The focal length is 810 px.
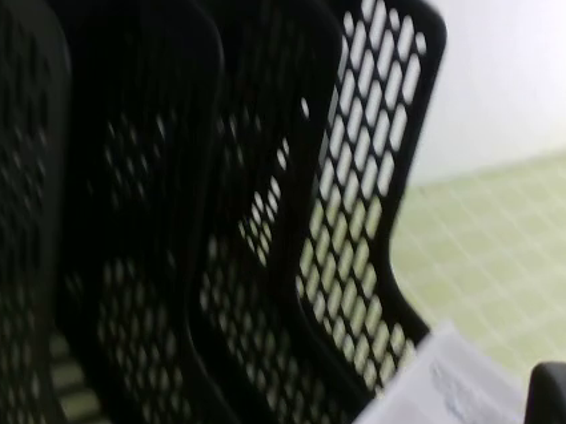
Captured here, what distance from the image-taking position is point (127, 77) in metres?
0.467

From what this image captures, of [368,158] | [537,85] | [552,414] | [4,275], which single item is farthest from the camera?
[537,85]

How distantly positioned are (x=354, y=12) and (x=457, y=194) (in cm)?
39.2

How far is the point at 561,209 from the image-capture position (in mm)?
945

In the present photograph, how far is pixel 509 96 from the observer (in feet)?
2.761

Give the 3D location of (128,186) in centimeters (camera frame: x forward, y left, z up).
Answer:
(48.5, 9.2, 1.5)

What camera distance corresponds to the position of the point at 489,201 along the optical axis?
35.66 inches

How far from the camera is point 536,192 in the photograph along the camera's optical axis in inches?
37.63

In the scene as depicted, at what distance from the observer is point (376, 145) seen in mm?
552

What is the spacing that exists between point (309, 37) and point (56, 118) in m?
0.197

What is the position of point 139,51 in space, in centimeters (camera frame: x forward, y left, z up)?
(45.4, 8.0, 9.0)

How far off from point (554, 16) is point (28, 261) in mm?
577

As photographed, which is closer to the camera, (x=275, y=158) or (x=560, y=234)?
(x=275, y=158)

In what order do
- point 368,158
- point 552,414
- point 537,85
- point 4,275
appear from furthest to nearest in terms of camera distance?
1. point 537,85
2. point 368,158
3. point 4,275
4. point 552,414

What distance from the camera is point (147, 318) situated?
1.637 ft

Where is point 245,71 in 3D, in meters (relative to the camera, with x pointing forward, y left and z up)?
(0.543, 0.025, 0.095)

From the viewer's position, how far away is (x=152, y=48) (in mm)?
444

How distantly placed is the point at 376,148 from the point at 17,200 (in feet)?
0.815

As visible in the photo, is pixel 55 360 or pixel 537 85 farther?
pixel 537 85

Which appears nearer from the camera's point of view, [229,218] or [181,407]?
[181,407]

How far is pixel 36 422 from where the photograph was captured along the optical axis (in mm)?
421

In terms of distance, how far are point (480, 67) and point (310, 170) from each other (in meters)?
0.304

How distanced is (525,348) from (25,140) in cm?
52.0
